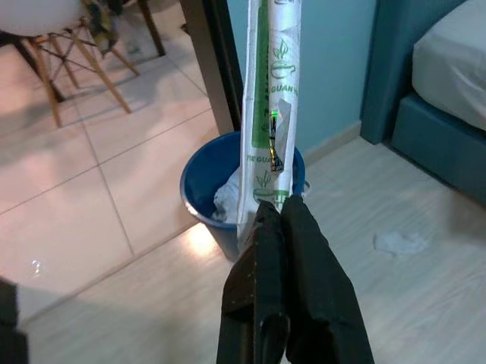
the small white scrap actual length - 0.14 meters
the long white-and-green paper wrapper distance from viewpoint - 0.12 meters
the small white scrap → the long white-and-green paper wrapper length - 0.84 meters
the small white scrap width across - 0.06 meters
